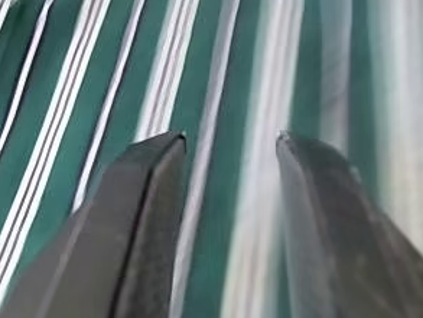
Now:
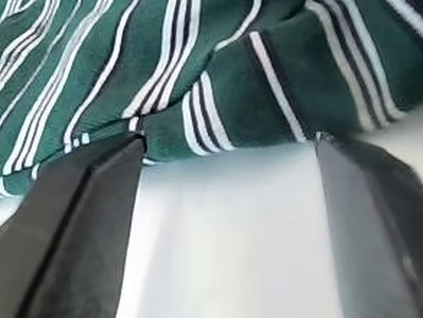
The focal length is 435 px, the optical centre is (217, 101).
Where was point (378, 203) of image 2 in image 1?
on the gripper
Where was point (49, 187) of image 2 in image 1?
on the gripper
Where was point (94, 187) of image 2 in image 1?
on the gripper
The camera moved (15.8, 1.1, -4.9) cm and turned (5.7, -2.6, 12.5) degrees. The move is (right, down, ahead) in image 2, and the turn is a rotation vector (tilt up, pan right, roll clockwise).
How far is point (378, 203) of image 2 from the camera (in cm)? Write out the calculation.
Same point in image 1: it moves with the camera, so can't triangulate
Estimated depth ≈ 6.7 cm
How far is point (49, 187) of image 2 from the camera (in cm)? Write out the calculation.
Same point in image 1: it moves with the camera, so can't triangulate
Estimated depth ≈ 7.1 cm
